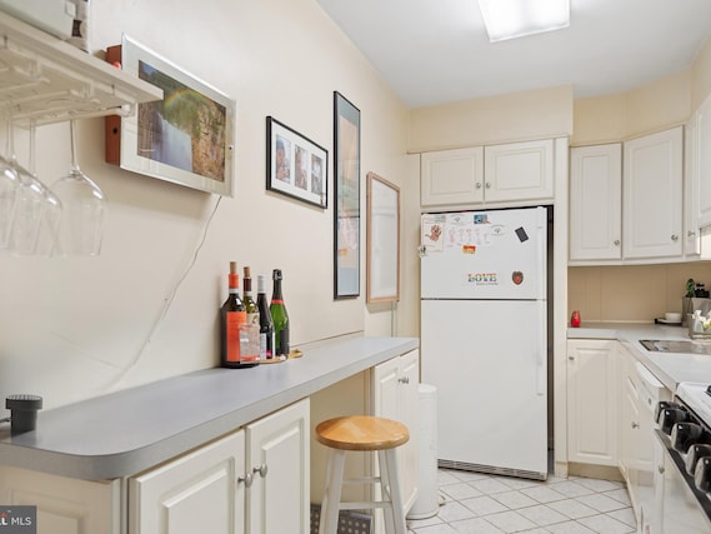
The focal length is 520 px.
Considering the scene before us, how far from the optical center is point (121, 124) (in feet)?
4.29

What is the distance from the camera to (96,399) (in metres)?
1.25

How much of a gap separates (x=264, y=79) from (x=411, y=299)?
2071mm

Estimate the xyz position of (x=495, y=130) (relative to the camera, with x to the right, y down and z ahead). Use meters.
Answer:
(0.95, -0.92, 3.54)

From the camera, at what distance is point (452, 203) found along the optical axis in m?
3.61

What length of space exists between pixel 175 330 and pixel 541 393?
2436 millimetres

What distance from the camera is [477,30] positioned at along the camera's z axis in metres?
2.71

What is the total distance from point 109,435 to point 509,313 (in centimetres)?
271

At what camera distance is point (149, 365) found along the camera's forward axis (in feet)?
4.72

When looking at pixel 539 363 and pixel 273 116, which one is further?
pixel 539 363

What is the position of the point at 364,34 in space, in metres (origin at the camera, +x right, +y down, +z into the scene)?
(0.05, -1.23, 2.76)

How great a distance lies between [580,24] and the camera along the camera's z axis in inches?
104

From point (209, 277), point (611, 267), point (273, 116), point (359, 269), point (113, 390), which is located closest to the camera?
point (113, 390)

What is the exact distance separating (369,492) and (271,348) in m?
0.76

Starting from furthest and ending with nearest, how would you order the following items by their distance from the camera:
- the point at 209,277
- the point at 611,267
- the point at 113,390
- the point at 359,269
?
the point at 611,267, the point at 359,269, the point at 209,277, the point at 113,390

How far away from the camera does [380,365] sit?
82.9 inches

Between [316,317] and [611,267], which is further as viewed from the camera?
[611,267]

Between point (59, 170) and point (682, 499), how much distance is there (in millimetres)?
1780

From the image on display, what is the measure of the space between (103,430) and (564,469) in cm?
308

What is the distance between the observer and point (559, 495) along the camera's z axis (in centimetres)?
300

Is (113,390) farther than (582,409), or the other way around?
(582,409)

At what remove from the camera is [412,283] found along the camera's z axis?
370cm

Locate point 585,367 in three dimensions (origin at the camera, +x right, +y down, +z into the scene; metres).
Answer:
(1.43, 0.62, 3.26)
